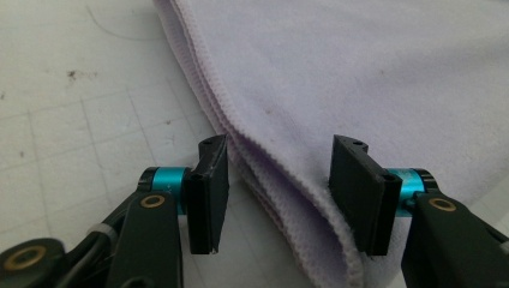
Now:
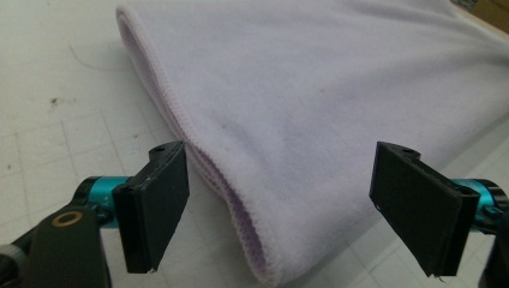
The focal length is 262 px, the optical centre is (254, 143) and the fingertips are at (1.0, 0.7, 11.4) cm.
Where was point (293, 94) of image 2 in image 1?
[347, 73]
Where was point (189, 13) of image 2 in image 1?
out of view
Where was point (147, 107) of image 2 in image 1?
[179, 87]
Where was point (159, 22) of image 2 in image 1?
out of view
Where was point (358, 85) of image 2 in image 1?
[421, 67]
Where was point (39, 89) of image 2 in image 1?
[53, 59]
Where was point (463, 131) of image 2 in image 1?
out of view
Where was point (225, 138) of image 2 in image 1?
[269, 127]
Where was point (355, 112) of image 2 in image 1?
[418, 99]
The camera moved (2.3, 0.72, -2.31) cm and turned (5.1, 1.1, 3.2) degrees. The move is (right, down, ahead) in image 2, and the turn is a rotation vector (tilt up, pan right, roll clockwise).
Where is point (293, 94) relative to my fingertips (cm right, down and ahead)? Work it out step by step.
In image 1: (347, 73)
Lens distortion: small
Without the rotation = (347, 73) rotated by (-5.1, -1.1, -3.2) degrees = (336, 93)
Disparity in x = 336 - 293 = 43 px
Pixels from centre = 336 - 254 = 82 px
Depth = (focal length × move right - pixels from centre × move ahead) / disparity = (262 × 2.3 - 82 × (-2.31)) / 43 = (602.6 - (-189.42)) / 43 = 792.02 / 43 = 18.4 cm
Right of the camera = (x - centre x) × depth / focal length = (293 - 254) × 18.4 / 262 = 2.7 cm
Down from the camera = (y - centre y) × depth / focal length = (94 - 143) × 18.4 / 262 = -3.4 cm
From the fingertips = (right, down, depth) - fingertips = (2.7, -3.4, 18.4) - (1.0, 0.7, 11.4) = (1.7, -4.1, 7.0) cm
If I closed now, would that point be between the fingertips? no
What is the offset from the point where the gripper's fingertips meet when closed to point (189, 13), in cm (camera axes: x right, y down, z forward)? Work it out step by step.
In image 1: out of view, so can't triangulate
Depth by eye ≈ 18.6 cm
Right of the camera = (x - centre x) × depth / focal length = (189 - 254) × 18.6 / 262 = -4.6 cm
Down from the camera = (y - centre y) × depth / focal length = (13 - 143) × 18.6 / 262 = -9.2 cm
From the fingertips = (right, down, depth) - fingertips = (-4.6, -9.2, 18.6) - (1.0, 0.7, 11.4) = (-5.6, -9.9, 7.2) cm
If I closed now, would that point be between the fingertips? no
